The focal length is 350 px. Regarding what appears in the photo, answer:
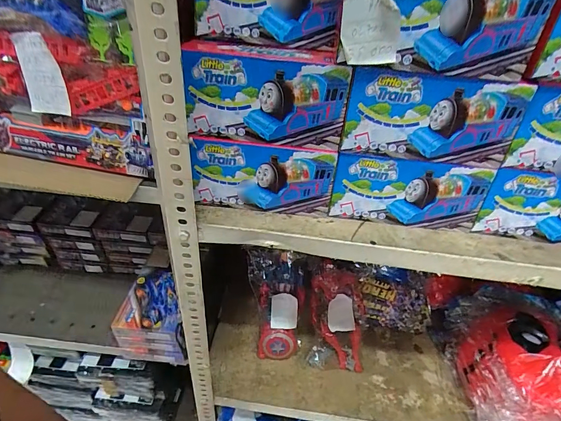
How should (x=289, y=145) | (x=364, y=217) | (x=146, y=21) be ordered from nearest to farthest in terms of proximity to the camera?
(x=146, y=21) < (x=289, y=145) < (x=364, y=217)

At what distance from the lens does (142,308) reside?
0.742m

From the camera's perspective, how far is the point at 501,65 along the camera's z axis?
331mm

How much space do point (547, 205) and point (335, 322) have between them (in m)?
0.431

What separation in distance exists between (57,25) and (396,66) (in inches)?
18.88

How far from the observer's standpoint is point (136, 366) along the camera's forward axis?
853 millimetres

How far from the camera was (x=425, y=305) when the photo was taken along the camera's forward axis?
75.0 centimetres

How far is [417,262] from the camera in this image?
0.415 meters

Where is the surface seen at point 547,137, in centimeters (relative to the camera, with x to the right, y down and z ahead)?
(28.4, -7.8, 36.9)

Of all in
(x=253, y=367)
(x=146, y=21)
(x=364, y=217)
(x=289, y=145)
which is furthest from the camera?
(x=253, y=367)

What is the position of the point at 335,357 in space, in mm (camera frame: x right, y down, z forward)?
(122, 322, 761)

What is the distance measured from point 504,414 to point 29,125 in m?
0.911

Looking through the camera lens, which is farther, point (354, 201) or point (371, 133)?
point (354, 201)

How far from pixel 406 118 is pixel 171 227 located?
306 mm

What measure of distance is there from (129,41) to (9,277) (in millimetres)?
902

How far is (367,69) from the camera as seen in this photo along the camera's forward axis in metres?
0.340

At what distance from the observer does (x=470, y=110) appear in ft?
1.178

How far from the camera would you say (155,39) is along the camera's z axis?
1.044 ft

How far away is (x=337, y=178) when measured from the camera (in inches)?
16.52

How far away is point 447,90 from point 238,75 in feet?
0.705

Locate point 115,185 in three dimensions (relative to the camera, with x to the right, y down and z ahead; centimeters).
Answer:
(-24.2, -3.6, 51.1)

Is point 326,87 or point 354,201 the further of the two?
point 354,201

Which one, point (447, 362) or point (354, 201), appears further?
point (447, 362)
